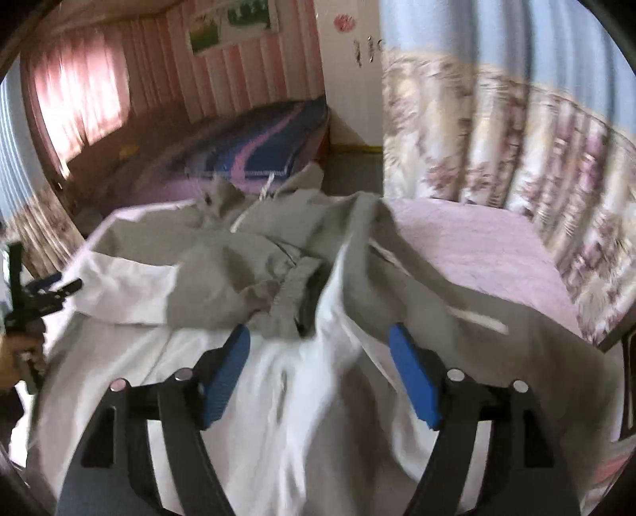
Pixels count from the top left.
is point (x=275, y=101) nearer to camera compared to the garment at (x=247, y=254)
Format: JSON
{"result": false}
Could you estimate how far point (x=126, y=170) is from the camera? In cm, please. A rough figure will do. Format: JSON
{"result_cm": 165}
